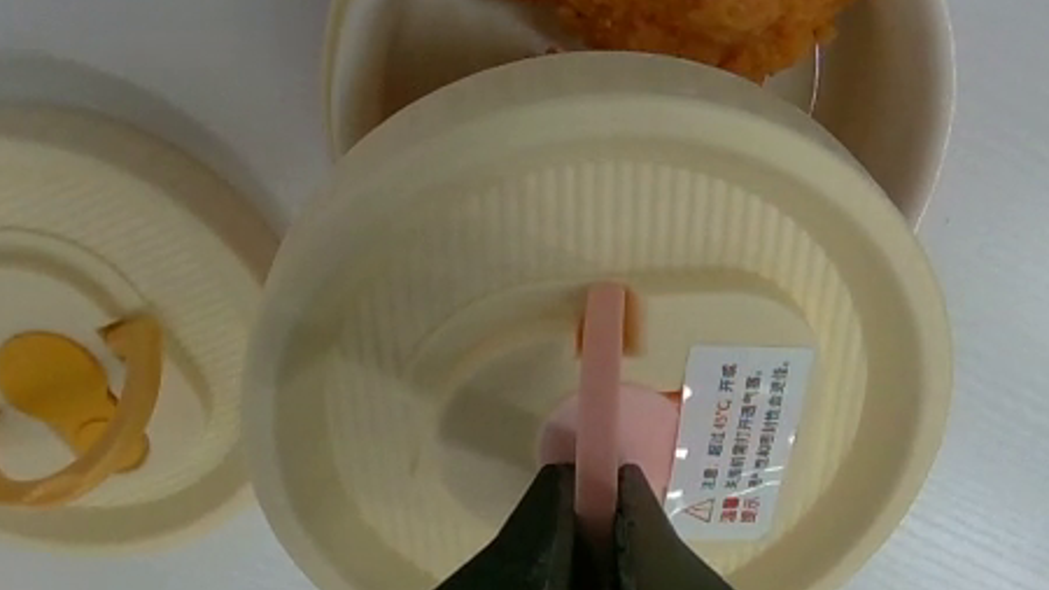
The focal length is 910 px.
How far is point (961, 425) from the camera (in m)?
0.270
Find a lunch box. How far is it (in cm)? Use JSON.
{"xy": [889, 17], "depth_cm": 16.1}
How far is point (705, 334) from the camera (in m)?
0.140
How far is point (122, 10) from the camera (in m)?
0.189
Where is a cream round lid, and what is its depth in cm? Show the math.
Location: (597, 274)
Edges: (249, 348), (944, 324)
Apparent size = √((944 - 249)² + (348 - 324)²) = 695 px
Actual size ≈ 10.5 cm
Depth = focal length × actual size / apparent size = 910 × 10.5 / 695 = 13.7 cm
